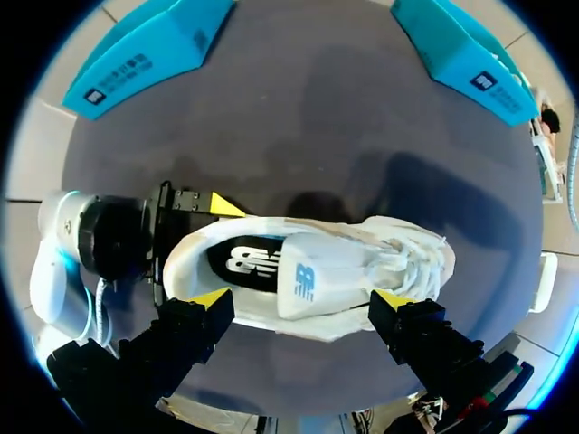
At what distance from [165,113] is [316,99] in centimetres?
23.4

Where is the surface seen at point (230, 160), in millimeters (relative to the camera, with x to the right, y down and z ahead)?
(-87, -75, 211)

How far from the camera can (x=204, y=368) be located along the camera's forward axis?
0.215 metres

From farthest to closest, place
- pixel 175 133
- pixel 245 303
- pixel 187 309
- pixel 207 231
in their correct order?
pixel 175 133
pixel 245 303
pixel 207 231
pixel 187 309

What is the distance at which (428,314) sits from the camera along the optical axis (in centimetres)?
6.5

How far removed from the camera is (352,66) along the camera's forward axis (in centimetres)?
21.2

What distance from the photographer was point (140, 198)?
208 mm

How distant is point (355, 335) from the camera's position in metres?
0.220

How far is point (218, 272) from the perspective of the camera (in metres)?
0.171

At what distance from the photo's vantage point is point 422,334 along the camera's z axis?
56mm

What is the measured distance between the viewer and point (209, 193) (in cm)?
16.8

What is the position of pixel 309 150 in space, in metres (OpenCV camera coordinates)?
(0.009, -0.085, 0.214)

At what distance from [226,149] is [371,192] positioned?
0.605ft

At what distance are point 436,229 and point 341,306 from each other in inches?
7.37

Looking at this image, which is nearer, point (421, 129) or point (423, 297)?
point (423, 297)

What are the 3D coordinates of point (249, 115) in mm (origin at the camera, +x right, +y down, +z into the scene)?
(-67, -138, 210)

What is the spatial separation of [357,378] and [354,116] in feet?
1.285

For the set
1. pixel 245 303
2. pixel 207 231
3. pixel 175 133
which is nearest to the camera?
pixel 207 231

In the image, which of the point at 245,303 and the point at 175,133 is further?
the point at 175,133

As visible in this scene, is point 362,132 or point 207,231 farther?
point 362,132

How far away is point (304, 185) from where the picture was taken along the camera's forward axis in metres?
0.215

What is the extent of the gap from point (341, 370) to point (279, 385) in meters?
0.102

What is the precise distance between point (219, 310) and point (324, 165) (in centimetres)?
18.6
